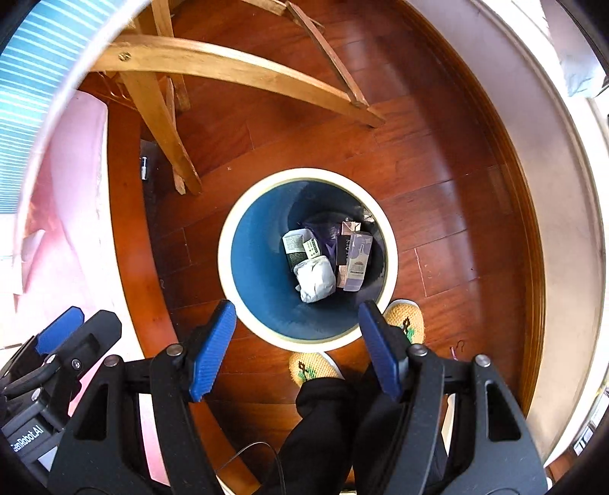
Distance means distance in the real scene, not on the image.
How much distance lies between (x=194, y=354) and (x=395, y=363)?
0.244 feet

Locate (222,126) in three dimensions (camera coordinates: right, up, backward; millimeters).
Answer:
(-213, 320, -590)

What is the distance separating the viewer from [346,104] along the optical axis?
14.71 inches

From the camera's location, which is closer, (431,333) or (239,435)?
(431,333)

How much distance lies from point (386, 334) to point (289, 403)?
660mm

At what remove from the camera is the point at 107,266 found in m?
0.342

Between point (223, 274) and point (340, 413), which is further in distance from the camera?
point (340, 413)

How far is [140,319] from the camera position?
0.385 meters

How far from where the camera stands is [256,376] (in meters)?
0.591

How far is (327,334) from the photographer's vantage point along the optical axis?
315 millimetres

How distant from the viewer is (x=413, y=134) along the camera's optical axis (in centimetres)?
47.9

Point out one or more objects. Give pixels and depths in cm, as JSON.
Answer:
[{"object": "wooden floor", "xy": [438, 198], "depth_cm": 47.2}]

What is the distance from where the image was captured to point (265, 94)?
0.559m

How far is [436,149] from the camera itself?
46.5 centimetres

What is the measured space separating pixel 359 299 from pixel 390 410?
0.228m

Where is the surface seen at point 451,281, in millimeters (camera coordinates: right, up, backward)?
(369, -101, -467)

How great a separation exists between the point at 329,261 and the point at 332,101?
1.005 feet

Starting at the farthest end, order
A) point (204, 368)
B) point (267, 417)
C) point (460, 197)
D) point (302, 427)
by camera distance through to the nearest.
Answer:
point (267, 417), point (460, 197), point (302, 427), point (204, 368)
